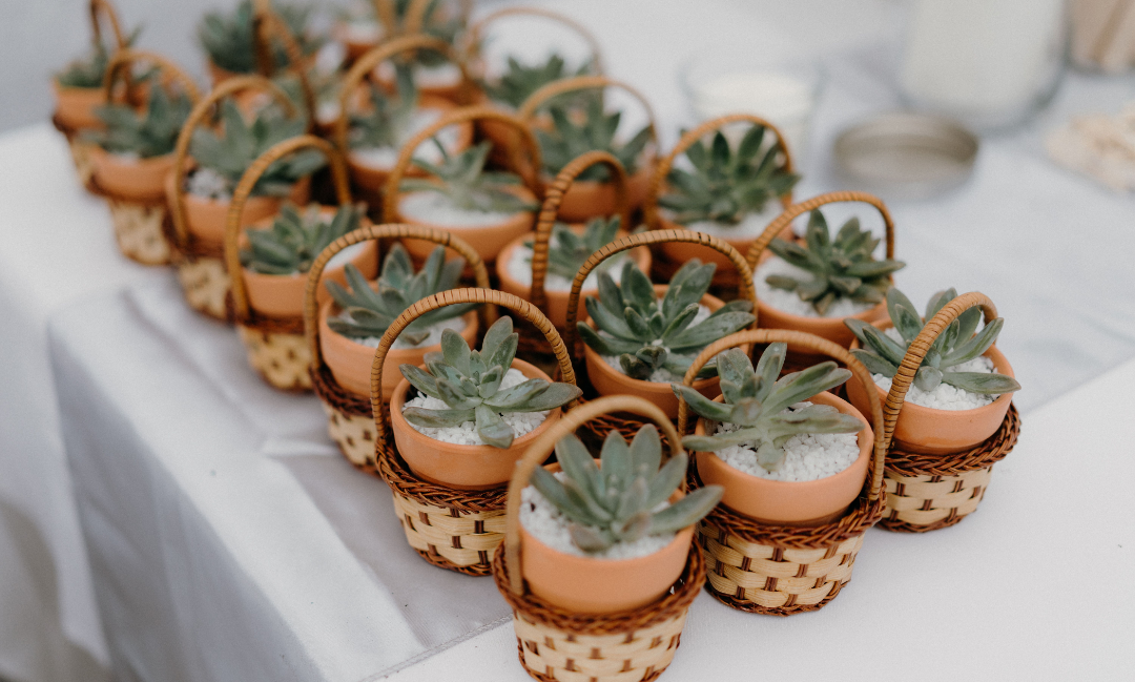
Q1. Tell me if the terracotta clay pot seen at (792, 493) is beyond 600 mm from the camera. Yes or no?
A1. No

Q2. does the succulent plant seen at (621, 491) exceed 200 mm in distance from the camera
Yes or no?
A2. Yes

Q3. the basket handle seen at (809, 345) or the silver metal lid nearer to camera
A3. The basket handle

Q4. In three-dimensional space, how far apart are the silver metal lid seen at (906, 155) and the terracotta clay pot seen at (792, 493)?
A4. Roughly 366 mm

